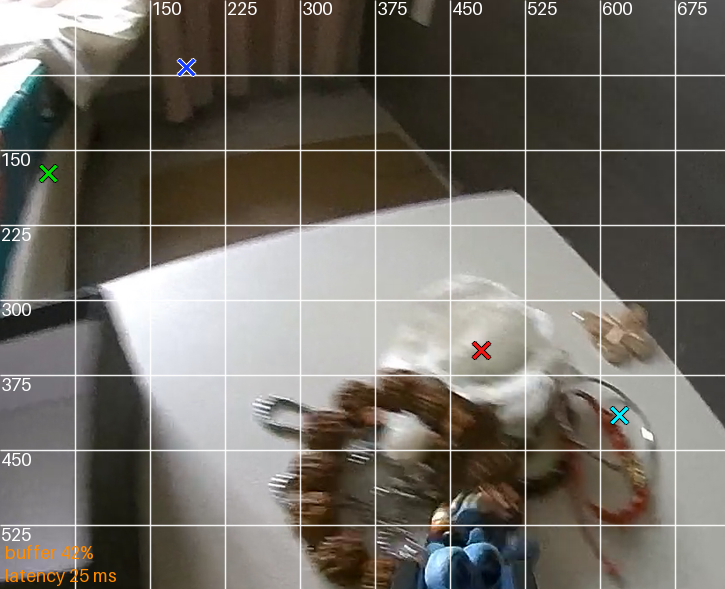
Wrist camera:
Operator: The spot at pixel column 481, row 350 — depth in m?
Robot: 0.212 m
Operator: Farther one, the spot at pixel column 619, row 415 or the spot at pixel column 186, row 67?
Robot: the spot at pixel column 186, row 67
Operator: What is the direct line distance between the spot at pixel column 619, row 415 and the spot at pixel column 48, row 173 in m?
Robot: 0.928 m
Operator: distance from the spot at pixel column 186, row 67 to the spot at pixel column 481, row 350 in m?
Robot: 1.399 m
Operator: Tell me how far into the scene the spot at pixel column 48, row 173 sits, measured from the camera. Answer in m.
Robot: 0.801 m
